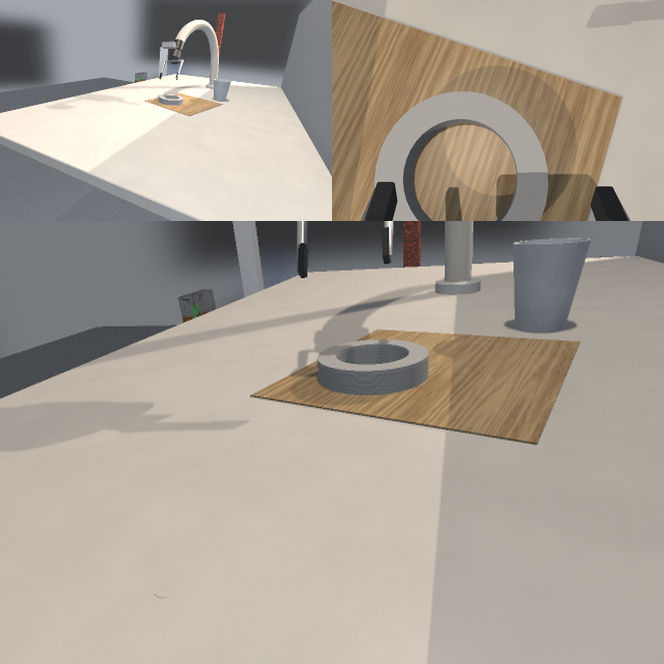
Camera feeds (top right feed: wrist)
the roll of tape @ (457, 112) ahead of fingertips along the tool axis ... 94mm
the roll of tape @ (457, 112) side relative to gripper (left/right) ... left
